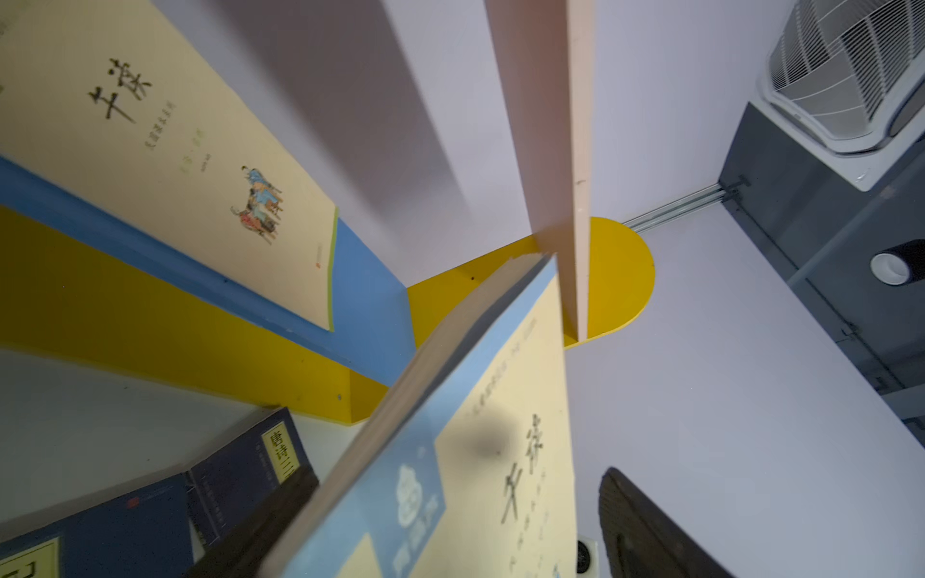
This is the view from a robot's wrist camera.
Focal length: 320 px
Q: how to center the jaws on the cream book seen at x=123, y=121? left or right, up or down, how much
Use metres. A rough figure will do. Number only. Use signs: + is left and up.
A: [0.21, 0.09]
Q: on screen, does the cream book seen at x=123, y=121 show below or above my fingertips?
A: above
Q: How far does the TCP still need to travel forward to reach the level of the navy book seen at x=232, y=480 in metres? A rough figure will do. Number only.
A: 0.15
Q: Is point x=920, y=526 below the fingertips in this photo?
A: yes
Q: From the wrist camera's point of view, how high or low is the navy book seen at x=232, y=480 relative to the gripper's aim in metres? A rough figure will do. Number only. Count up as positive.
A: -0.22
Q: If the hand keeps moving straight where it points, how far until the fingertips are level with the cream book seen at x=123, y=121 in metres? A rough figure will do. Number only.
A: 0.16
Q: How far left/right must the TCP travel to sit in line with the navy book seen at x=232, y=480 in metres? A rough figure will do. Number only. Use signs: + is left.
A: 0.23
